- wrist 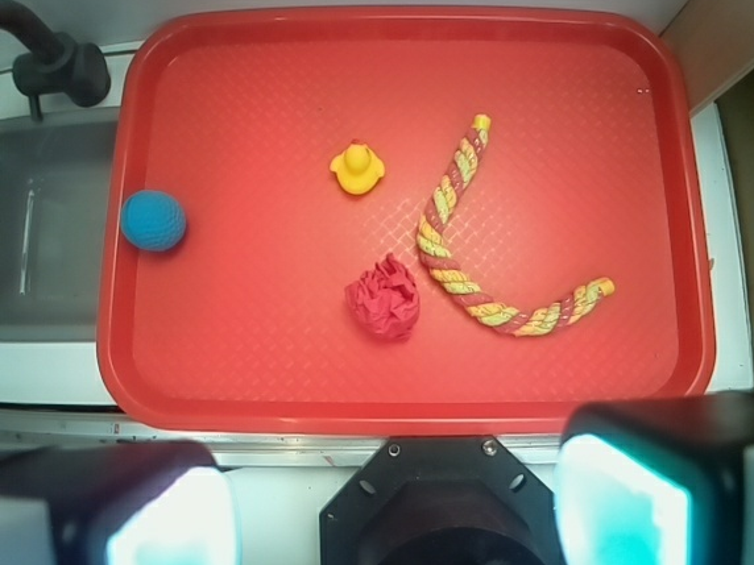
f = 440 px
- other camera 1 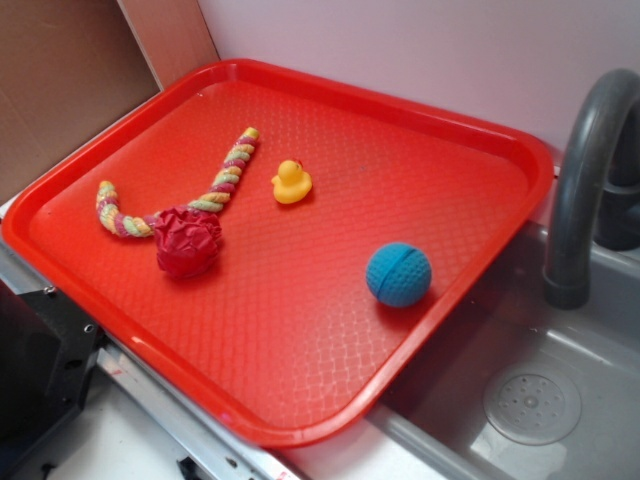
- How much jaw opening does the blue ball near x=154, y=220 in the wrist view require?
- 39 mm
